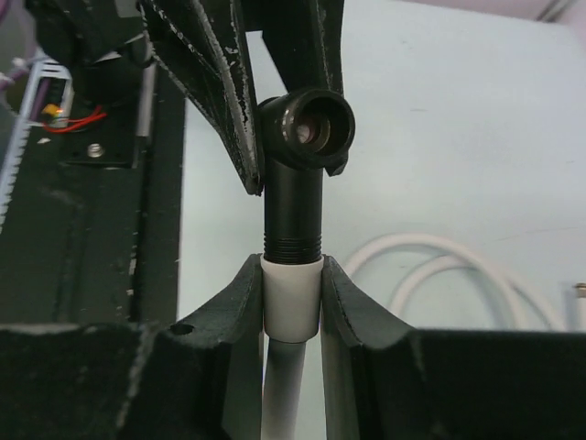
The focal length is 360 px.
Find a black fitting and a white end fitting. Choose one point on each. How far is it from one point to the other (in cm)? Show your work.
Black fitting: pixel (308, 124), depth ≈ 11.4 cm
White end fitting: pixel (291, 288), depth ≈ 12.4 cm
Difference across the image ≈ 5.4 cm
Depth difference = 12.4 - 11.4 = 1.0 cm
Distance = sqrt(difference across the image^2 + depth difference^2) = sqrt(5.4^2 + 1.0^2) = 5.5 cm
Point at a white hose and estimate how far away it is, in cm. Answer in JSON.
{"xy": [462, 257], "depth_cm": 39.8}
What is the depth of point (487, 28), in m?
0.625
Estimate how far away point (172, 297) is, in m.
0.330
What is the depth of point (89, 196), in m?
0.348
